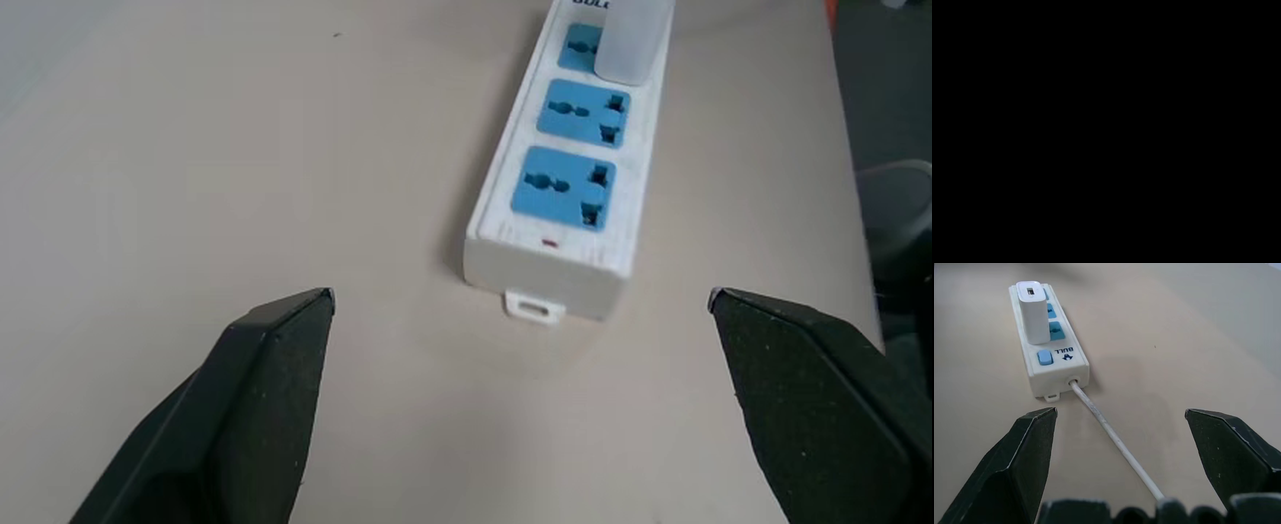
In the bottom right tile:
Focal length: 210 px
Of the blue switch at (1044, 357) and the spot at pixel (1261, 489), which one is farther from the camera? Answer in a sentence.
Out of the spot at pixel (1261, 489) and the blue switch at (1044, 357), the one further from the camera is the blue switch at (1044, 357).
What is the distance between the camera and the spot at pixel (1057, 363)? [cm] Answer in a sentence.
Seen from the camera, the spot at pixel (1057, 363) lies at a depth of 18.9 cm.
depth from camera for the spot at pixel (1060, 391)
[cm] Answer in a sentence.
From the viewpoint of this photo, the spot at pixel (1060, 391) is 20.2 cm away.
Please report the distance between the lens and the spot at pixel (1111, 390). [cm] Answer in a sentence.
The spot at pixel (1111, 390) appears at a camera distance of 21.6 cm.
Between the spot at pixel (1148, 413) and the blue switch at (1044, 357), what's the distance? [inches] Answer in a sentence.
The spot at pixel (1148, 413) and the blue switch at (1044, 357) are 4.3 in apart.
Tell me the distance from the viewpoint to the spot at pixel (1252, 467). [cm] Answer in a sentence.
The z-distance from the camera to the spot at pixel (1252, 467) is 6.2 cm.
